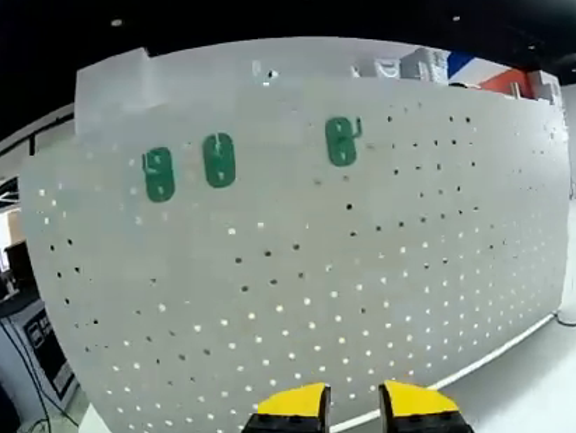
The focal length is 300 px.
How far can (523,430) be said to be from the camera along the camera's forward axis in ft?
0.576

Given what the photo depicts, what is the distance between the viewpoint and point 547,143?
0.299 metres

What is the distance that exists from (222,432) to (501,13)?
388.7 centimetres

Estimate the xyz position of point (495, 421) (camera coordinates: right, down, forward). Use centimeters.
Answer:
(21.9, 22.8, 20.9)

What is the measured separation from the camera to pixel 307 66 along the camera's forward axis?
273.0cm

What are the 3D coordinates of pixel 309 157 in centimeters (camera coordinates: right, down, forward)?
(1.7, -4.9, 24.6)

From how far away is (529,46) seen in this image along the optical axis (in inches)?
100.80

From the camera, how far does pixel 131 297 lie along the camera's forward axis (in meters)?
0.231

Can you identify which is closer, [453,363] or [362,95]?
[362,95]

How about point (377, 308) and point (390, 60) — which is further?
point (390, 60)

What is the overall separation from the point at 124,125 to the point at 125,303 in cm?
15.1

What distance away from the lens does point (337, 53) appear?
277.0 centimetres

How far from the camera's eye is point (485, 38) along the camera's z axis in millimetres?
2598

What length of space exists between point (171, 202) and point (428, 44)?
3751 millimetres

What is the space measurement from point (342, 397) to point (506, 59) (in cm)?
476.0

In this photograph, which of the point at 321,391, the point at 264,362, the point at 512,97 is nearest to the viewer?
the point at 321,391

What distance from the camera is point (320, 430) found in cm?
6.8

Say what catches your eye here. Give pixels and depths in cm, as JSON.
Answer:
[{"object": "white pegboard plate", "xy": [320, 276], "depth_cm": 25.8}, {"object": "white table", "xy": [558, 388], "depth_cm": 20.0}]
